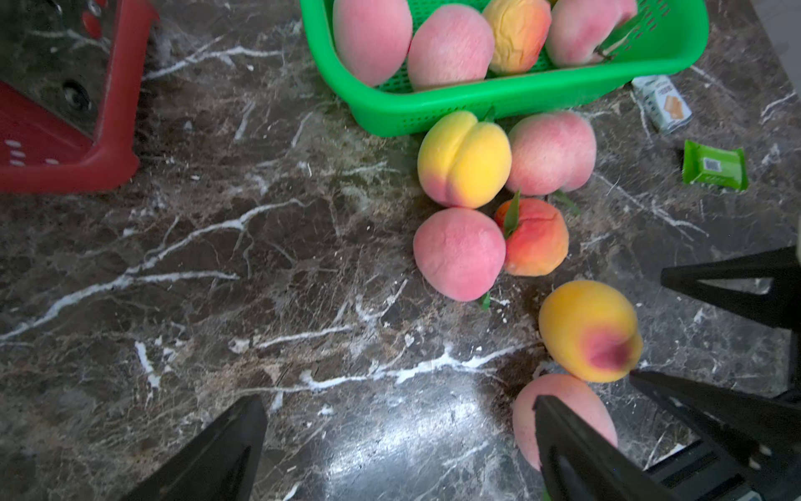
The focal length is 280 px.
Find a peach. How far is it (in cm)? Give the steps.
Pixel: (460, 249)
Edge pixels: (428, 219), (492, 283)
Apparent size = sqrt((492 - 428)^2 + (283 - 219)^2) = 91 px
Physical size ≈ 7.3 cm
Depth = focal length * physical size / apparent size = 280 * 7.3 / 91 = 22.5 cm
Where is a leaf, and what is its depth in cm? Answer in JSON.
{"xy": [513, 214], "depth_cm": 24.9}
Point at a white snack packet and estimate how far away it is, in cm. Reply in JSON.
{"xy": [668, 112], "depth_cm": 35.3}
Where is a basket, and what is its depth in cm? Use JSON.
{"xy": [666, 44], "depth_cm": 28.4}
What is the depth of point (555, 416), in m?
0.083
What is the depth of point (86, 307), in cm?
23.2
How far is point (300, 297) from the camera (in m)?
0.260
